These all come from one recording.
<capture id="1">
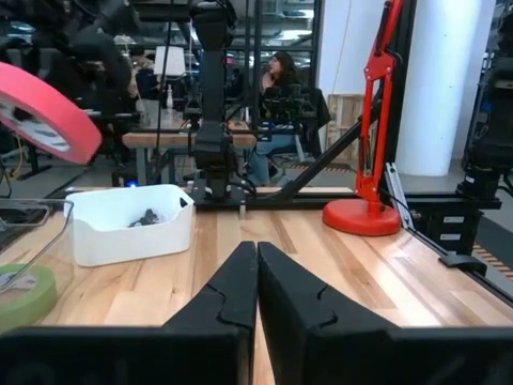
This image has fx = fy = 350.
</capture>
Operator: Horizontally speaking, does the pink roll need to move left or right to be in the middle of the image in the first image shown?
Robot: Right.
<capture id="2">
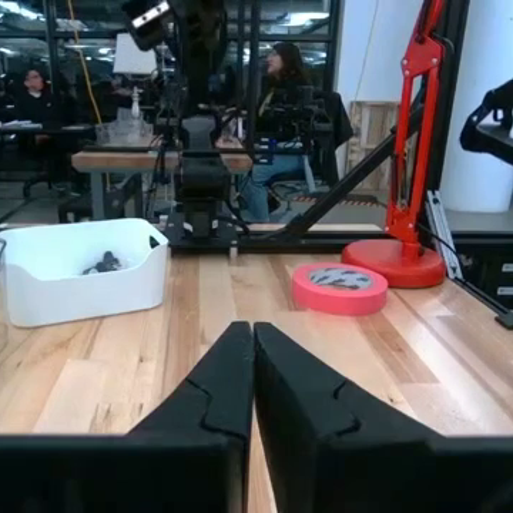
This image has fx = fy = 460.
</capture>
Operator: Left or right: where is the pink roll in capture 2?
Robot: Right.
